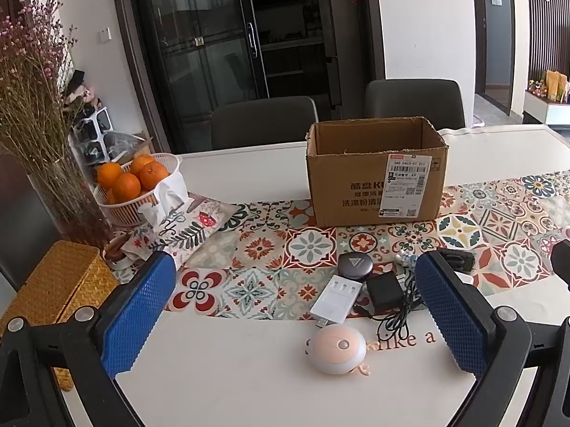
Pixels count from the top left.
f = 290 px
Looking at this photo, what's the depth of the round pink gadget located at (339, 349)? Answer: about 29.8 cm
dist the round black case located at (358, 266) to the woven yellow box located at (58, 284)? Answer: about 50.5 cm
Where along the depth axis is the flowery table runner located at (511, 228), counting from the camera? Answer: about 43.5 cm
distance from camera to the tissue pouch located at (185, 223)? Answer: about 51.4 cm
